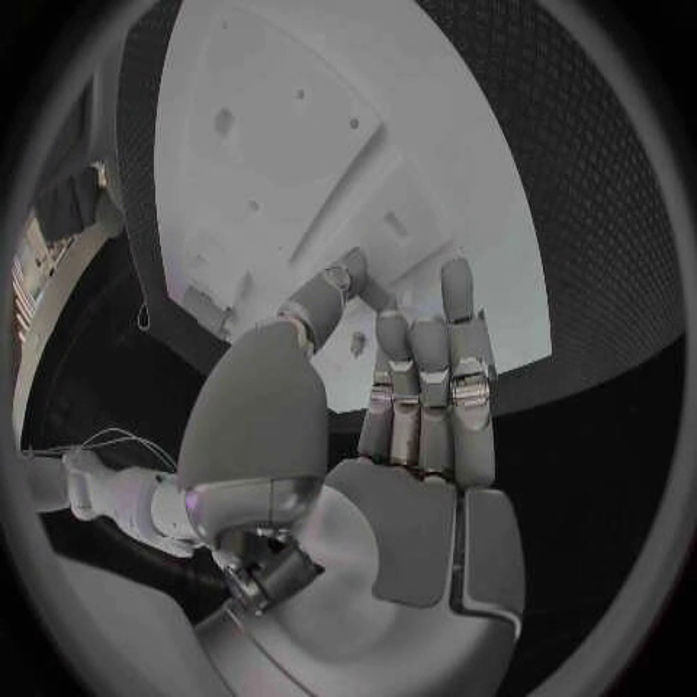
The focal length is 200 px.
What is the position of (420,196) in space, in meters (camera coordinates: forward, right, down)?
(0.096, 0.039, -0.068)

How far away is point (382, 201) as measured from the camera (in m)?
0.102

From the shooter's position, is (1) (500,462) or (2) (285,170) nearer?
(2) (285,170)

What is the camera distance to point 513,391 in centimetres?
21.3

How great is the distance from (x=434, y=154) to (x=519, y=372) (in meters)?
0.220

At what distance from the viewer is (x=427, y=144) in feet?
0.261

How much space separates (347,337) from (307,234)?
0.102 m

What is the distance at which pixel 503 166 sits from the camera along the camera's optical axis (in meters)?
0.072

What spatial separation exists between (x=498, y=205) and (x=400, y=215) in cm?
6.2

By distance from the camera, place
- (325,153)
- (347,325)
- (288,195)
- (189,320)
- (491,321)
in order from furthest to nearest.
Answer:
(189,320)
(347,325)
(491,321)
(288,195)
(325,153)

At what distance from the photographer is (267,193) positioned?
110mm

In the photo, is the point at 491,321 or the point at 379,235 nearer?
the point at 379,235

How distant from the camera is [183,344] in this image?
0.396 metres

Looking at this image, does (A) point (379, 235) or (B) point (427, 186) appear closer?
(B) point (427, 186)

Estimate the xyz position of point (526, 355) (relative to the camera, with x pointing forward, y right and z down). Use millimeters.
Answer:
(157, 179, 5)

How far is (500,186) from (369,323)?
0.143 metres

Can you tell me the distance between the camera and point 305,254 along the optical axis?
150mm

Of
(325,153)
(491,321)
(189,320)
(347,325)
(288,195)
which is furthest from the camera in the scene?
(189,320)

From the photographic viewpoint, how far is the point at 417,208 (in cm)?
10.1

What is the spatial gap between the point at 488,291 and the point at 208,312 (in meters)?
0.286

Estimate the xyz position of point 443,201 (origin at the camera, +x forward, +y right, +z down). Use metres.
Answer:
(0.099, 0.055, -0.071)

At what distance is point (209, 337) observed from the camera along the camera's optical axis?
321 mm

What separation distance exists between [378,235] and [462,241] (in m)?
0.057
